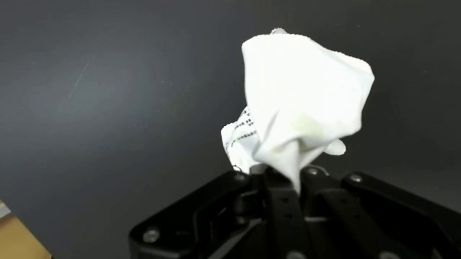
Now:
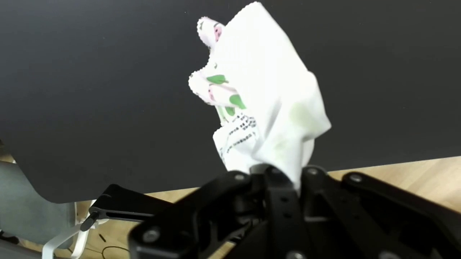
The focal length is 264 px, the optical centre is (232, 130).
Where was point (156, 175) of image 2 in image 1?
out of view
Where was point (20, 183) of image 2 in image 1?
out of view
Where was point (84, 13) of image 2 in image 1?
[218, 119]
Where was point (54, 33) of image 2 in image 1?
[179, 157]
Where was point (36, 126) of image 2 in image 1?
out of view
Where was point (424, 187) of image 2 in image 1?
out of view
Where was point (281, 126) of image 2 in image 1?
moved
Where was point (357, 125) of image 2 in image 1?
out of view
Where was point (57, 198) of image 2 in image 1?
out of view
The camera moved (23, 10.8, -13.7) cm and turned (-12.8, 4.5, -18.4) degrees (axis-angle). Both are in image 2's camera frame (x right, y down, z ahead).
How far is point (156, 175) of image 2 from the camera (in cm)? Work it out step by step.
Same point in image 1: out of view, so can't triangulate
Depth by eye: about 58.9 cm
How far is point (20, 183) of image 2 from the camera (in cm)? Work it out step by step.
Same point in image 1: out of view, so can't triangulate
Depth by eye: about 118.1 cm
